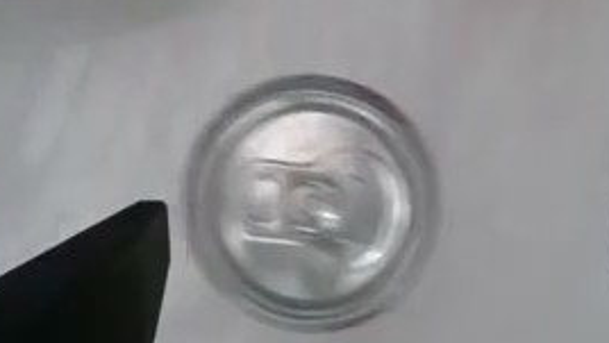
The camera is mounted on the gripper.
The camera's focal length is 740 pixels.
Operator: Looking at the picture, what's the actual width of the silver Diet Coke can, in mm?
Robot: 58 millimeters
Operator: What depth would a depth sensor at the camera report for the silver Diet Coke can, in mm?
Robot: 171 millimeters
